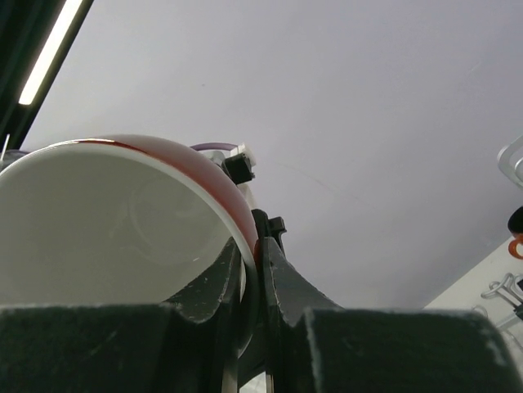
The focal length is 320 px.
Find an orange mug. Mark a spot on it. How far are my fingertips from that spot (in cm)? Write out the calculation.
Where the fingertips would meet: pixel (253, 242), depth ≈ 14.9 cm
Orange mug: pixel (516, 219), depth ≈ 52.4 cm
Ahead = object depth − fingertip depth = 52.4 − 14.9 = 37.5 cm
Right of the fingertips ≈ 42.7 cm
Down from the fingertips ≈ 1.3 cm
Total distance = √(ahead² + right² + down²) = √(37.5² + 42.7² + 1.3²) = 56.8 cm
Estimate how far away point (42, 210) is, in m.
0.142
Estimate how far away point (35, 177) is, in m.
0.129
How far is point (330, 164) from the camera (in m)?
0.661
